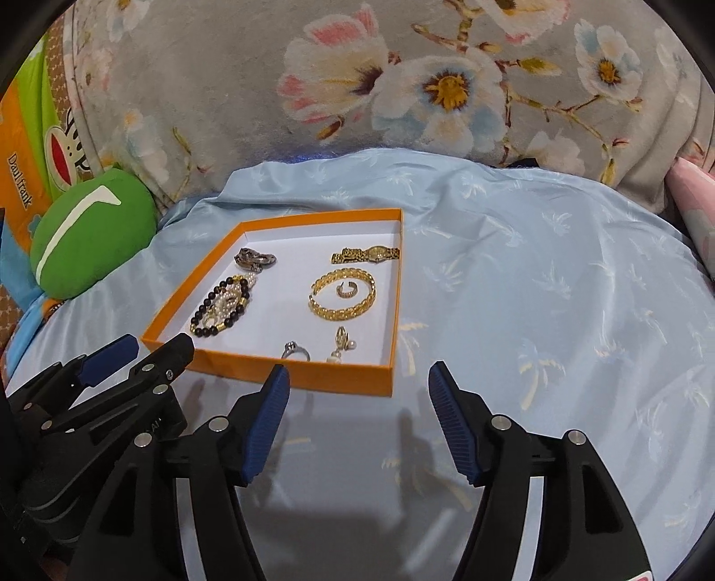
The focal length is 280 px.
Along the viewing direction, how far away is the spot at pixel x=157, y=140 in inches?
about 14.4 inches

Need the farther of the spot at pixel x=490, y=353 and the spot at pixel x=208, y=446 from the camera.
the spot at pixel x=490, y=353

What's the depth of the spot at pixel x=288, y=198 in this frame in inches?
about 14.3 inches

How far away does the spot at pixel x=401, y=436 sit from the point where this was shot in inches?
about 5.4 inches

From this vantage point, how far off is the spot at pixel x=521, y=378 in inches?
about 5.9 inches

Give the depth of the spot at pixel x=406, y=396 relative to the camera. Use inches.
about 6.2 inches

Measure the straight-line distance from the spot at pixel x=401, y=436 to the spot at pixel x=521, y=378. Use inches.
about 3.4 inches

